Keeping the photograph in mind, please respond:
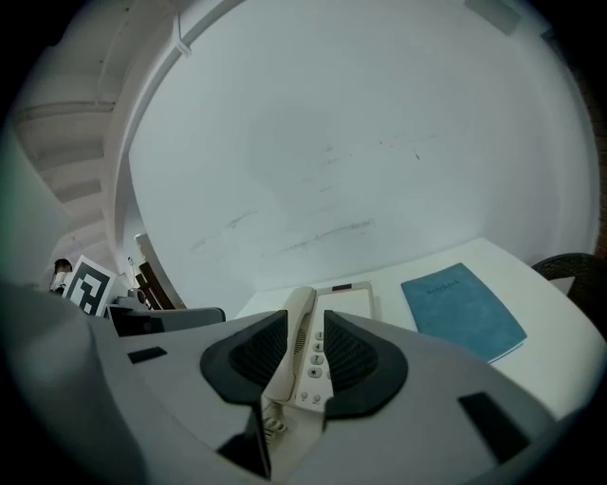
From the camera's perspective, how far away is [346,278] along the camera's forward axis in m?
0.41

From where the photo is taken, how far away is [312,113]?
0.976 ft

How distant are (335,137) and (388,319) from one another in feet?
1.40

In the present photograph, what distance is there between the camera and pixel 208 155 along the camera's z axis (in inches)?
16.72

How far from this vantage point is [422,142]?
247mm

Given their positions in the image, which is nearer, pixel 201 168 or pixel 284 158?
pixel 284 158

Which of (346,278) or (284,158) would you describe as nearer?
(284,158)

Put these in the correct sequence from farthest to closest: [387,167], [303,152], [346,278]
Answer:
[346,278] > [303,152] > [387,167]

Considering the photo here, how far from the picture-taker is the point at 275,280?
1.678 feet

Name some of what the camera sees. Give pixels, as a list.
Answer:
- telephone (313, 351)

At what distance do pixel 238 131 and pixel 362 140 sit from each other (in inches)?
14.78

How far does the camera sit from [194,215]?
54.1 centimetres

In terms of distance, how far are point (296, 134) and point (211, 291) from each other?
2.736 feet

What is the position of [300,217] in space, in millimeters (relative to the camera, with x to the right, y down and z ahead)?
(-11, -71, 406)

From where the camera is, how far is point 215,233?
53.1 cm

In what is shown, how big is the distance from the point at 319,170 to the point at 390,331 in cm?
36.7

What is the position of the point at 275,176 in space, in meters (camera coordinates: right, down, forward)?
(-0.082, -0.188, 0.386)

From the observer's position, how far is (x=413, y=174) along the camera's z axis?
282mm
